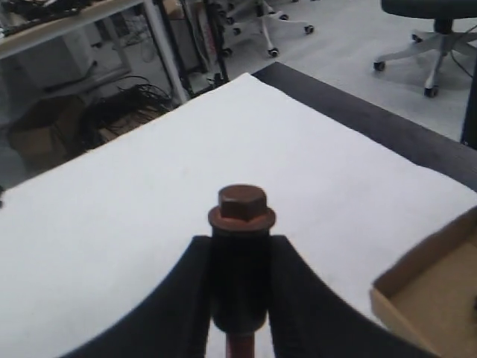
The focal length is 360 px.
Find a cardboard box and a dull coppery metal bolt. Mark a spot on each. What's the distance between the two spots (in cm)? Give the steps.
Cardboard box: at (43, 134), depth ≈ 175.1 cm
Dull coppery metal bolt: at (242, 212), depth ≈ 10.4 cm
Offset across the image ≈ 94.3 cm
Depth offset = 175.1 − 10.4 = 164.7 cm
Total distance = √(offset across the image² + depth offset²) = √(94.3² + 164.7²) = 189.8 cm
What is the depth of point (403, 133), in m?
0.51
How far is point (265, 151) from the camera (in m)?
0.55
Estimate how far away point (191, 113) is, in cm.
68.3
